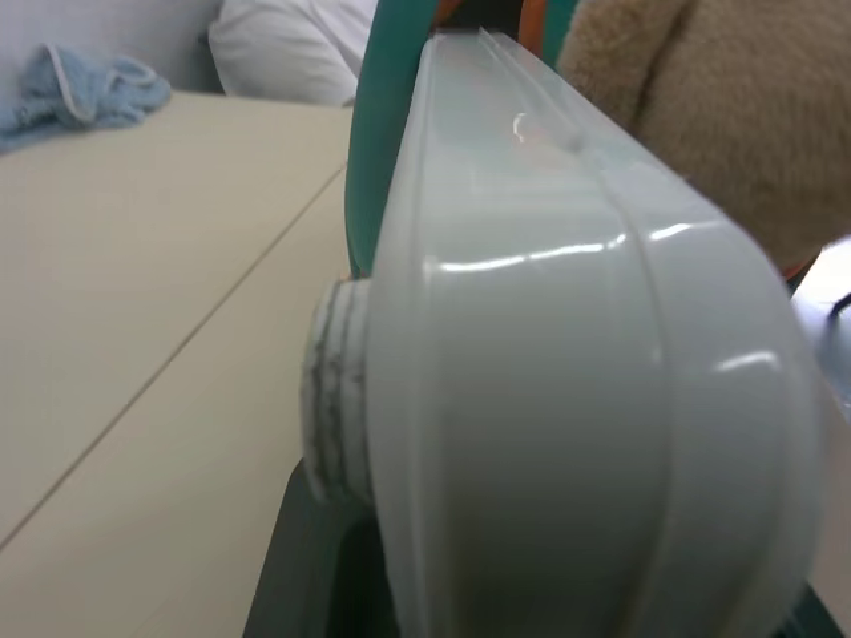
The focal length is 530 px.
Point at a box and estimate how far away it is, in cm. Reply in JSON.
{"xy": [572, 400], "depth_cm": 4.9}
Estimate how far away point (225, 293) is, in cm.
37.3
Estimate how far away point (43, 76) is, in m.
0.558
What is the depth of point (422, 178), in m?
0.069
